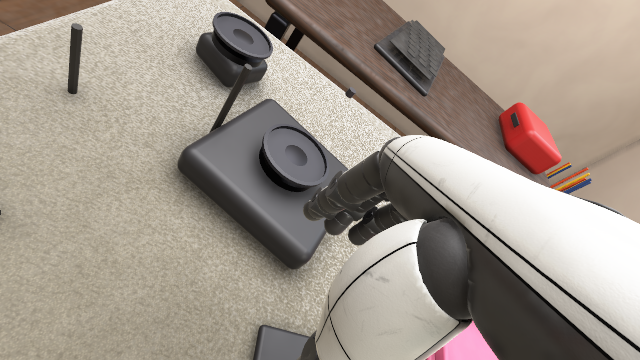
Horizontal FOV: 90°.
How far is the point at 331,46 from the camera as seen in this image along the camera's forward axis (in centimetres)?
98.0

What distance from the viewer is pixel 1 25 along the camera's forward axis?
1171mm

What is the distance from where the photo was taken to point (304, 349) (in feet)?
0.435

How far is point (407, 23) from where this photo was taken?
152.5cm

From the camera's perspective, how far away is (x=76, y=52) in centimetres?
36.2

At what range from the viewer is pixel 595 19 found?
72.34 inches

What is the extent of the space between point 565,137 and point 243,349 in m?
2.747

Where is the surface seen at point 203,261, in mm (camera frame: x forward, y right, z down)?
(383, -140, 98)

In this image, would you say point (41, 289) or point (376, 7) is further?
point (376, 7)

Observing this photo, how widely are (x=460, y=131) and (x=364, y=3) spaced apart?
0.697 metres

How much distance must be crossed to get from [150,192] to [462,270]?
1.283ft

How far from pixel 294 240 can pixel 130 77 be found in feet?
1.117

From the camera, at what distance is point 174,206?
400mm

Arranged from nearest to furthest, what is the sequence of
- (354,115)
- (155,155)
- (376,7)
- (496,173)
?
(496,173) < (155,155) < (354,115) < (376,7)

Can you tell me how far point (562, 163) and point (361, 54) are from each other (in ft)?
7.360

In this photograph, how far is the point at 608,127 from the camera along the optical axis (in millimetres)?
2198

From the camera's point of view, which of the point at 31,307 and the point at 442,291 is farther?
the point at 31,307

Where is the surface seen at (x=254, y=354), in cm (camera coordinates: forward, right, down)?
(35.2, -7.2, 19.3)

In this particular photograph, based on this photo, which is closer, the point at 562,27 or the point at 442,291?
the point at 442,291

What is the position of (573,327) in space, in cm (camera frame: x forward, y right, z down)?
(6.4, 5.1, 3.0)

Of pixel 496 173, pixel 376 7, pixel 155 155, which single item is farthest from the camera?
pixel 376 7

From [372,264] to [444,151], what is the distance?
0.056 meters

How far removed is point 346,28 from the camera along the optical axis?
3.567 ft
